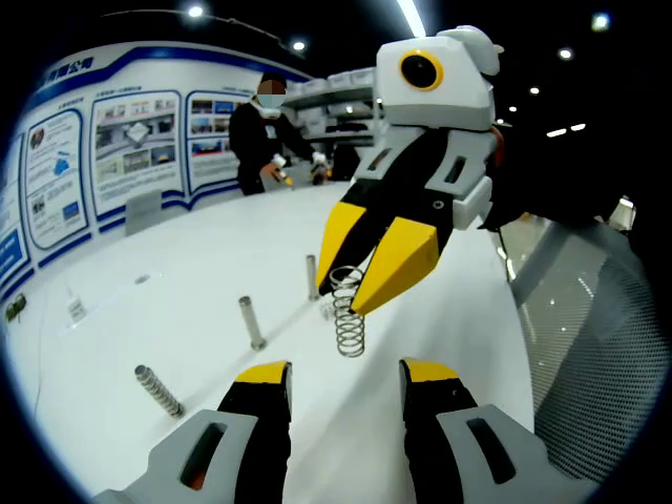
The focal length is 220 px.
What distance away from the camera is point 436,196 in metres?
0.095

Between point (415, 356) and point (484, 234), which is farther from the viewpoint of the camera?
point (484, 234)

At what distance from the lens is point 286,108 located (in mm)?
2573

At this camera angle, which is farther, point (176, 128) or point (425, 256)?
point (176, 128)

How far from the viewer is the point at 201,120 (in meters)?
1.587

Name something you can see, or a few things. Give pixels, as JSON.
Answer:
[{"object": "spring", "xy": [350, 316]}, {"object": "sprung pin", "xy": [156, 389]}]

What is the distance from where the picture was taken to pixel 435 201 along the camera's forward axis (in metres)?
0.095

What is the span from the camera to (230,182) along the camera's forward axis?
7.113ft

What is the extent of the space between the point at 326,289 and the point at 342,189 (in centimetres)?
123.8

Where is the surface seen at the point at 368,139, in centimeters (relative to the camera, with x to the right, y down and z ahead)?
(29.9, -131.5, 221.9)

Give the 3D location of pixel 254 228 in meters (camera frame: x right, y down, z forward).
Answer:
(-0.234, -0.079, 0.571)

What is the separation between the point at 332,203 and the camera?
2.834 feet

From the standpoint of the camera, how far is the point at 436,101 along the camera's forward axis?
0.100m

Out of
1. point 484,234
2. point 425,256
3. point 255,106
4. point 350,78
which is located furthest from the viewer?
point 350,78

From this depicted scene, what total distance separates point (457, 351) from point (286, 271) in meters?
0.269

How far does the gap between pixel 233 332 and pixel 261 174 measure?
130.5 cm

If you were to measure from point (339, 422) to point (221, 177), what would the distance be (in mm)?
2503

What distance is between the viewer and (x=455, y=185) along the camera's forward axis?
0.094 m
